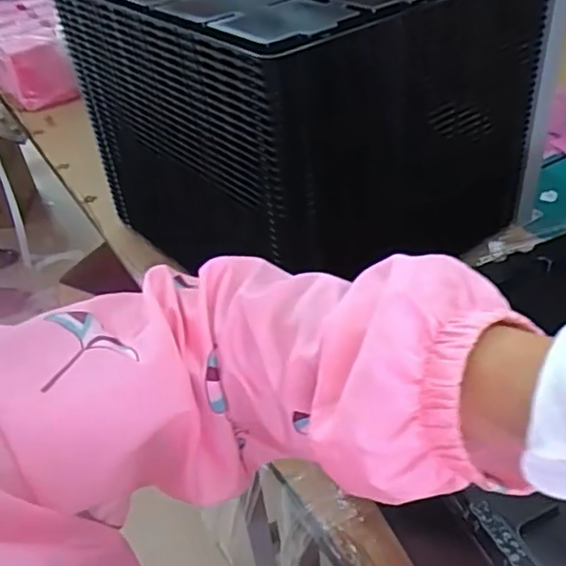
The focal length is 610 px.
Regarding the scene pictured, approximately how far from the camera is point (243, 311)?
0.265 m

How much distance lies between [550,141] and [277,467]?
0.670m

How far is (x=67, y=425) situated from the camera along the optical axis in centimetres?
23.6

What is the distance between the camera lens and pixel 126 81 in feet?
2.017

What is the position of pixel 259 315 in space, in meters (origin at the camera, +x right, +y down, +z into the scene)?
(-0.010, 0.014, 0.265)

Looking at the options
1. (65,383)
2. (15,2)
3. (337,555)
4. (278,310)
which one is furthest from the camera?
(15,2)

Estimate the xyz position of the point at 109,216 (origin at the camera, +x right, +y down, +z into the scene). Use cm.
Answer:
(-23.1, -8.7, 83.9)

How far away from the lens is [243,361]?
0.271m

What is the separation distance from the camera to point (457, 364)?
0.191m

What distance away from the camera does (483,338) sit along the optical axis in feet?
0.635

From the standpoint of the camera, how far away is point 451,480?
0.218m

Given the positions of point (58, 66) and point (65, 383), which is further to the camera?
point (58, 66)

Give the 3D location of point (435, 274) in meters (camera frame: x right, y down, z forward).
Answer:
(0.055, -0.003, 0.220)

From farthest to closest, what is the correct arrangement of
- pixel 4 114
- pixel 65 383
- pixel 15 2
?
pixel 4 114
pixel 15 2
pixel 65 383

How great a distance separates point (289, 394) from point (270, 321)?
0.032 meters

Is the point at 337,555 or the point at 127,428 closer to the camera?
the point at 127,428

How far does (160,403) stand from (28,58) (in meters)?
1.020

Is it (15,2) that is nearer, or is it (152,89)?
(152,89)

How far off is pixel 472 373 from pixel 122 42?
19.44 inches

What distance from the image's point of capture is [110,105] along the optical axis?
0.673 m

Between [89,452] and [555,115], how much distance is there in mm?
859

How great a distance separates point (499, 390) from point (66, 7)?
1.976 feet

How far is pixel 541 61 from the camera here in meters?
0.605
